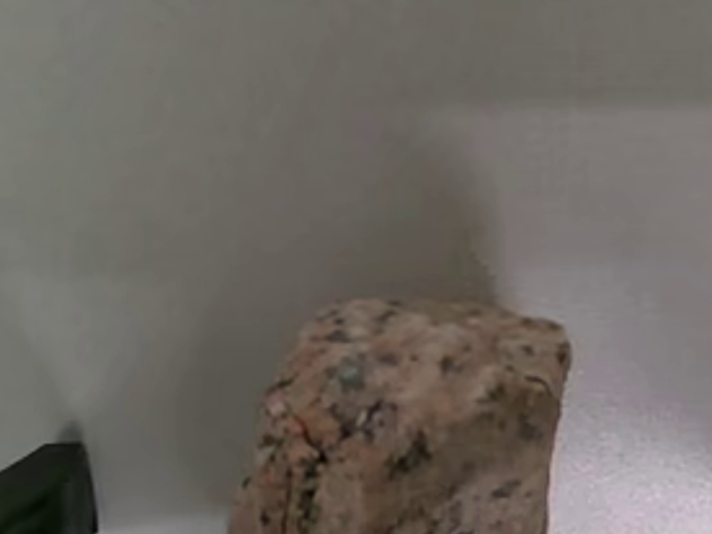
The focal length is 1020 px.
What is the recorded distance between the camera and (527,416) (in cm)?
7.6

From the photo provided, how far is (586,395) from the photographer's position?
11.0cm

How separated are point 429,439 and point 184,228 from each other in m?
0.043

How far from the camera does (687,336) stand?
0.108m

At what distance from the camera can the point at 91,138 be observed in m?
0.102

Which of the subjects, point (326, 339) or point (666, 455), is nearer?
point (326, 339)

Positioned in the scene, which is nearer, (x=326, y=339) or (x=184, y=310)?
(x=326, y=339)

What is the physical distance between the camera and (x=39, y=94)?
0.101 metres

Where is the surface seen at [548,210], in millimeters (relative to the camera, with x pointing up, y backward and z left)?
(6, -104, -20)

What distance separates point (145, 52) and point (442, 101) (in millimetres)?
29

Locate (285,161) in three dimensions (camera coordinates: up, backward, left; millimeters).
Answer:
(10, -103, 7)

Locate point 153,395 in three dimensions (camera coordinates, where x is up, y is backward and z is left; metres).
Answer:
(-0.014, -0.110, 0.022)

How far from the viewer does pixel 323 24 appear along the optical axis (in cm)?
9.9

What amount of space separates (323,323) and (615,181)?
0.038 m

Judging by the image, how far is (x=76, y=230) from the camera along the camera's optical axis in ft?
0.345

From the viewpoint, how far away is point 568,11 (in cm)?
9.8

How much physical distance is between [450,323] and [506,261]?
0.027 m

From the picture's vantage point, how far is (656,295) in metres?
0.106

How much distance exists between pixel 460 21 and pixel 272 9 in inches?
0.71
